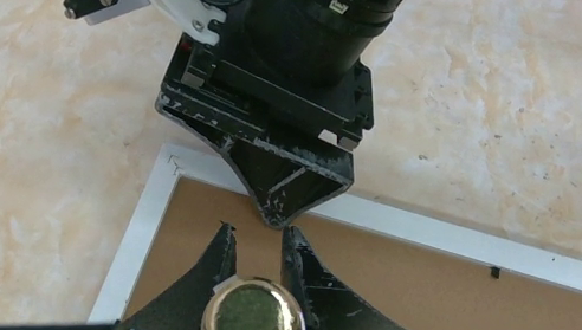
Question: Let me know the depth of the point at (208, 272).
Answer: 10.7 centimeters.

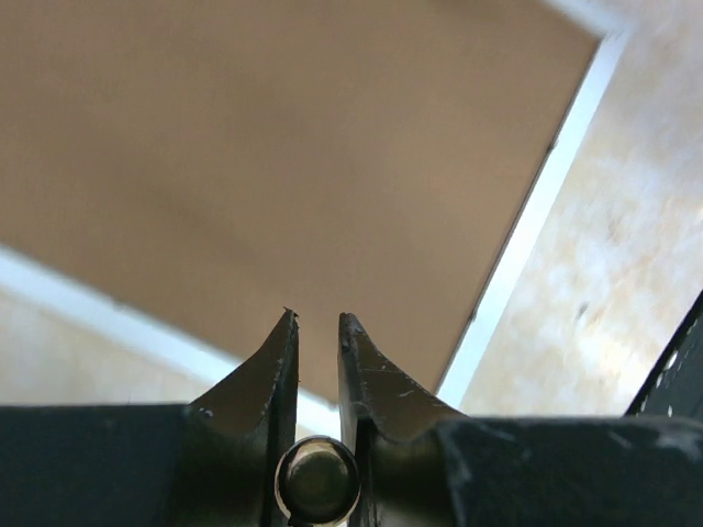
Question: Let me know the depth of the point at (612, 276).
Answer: 37.0 centimeters.

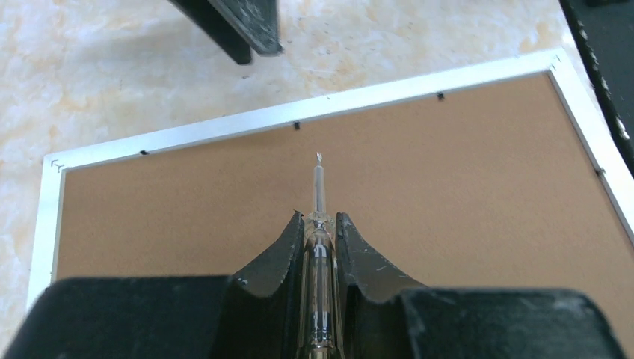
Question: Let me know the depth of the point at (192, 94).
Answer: 31.0 centimeters.

